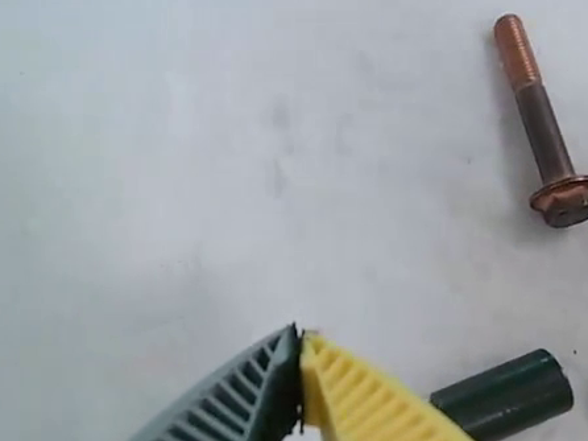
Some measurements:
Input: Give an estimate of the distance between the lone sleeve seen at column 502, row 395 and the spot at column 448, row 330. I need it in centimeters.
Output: 2.7 centimeters
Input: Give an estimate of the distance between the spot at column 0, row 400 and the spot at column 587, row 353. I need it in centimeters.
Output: 18.8 centimeters
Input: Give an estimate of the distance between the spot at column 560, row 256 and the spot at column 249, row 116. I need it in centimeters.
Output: 12.0 centimeters
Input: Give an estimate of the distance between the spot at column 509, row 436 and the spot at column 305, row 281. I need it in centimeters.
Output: 7.9 centimeters
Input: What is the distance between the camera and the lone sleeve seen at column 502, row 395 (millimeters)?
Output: 165 millimeters
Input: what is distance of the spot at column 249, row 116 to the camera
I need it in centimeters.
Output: 22.3 centimeters
